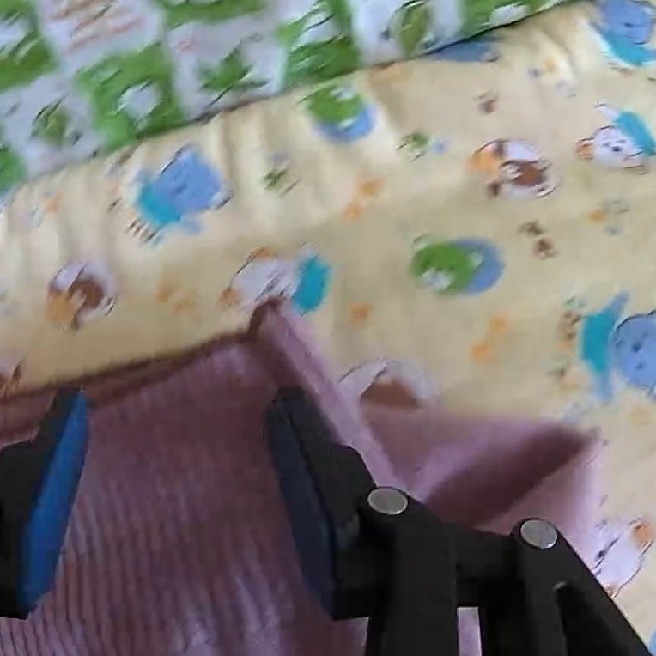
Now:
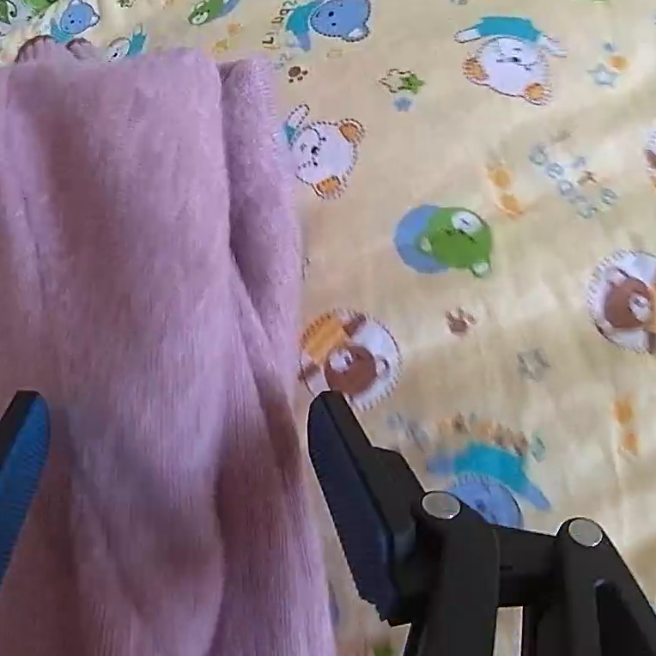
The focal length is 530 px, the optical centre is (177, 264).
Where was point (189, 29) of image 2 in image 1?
[418, 293]
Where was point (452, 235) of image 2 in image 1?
out of view
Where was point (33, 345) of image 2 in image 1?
out of view
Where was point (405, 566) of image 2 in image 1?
on the gripper
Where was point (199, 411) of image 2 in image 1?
out of view
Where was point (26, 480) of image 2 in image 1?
on the gripper
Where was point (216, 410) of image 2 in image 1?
out of view
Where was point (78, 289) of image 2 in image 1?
out of view
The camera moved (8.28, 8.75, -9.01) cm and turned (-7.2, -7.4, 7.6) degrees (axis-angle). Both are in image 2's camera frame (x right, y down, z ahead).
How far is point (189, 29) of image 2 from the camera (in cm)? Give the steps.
Same point in image 1: (418, 293)
Lens distortion: too large to triangulate
Depth: about 22.4 cm
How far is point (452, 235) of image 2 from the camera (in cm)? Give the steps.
Same point in image 1: out of view, so can't triangulate
Depth: about 14.1 cm
